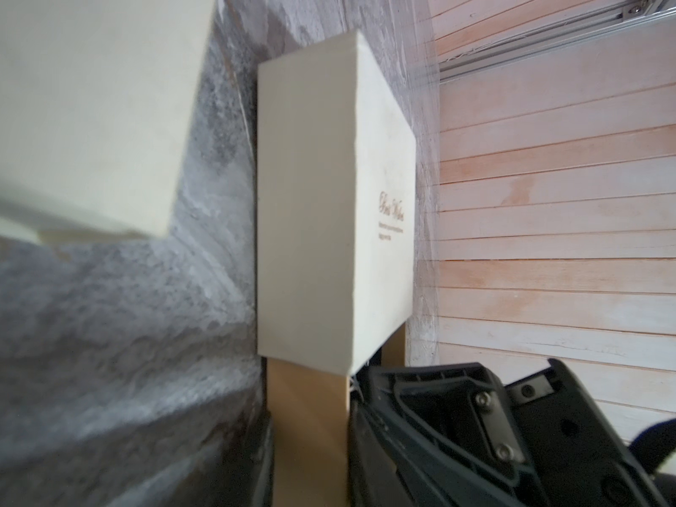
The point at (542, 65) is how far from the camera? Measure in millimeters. About 683 mm from the camera.
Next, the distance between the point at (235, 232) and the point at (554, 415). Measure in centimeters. It comes to 15.9 cm.
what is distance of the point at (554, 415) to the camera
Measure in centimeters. Around 13.8 cm.
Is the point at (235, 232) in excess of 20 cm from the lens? No.
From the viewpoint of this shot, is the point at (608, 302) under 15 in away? No.
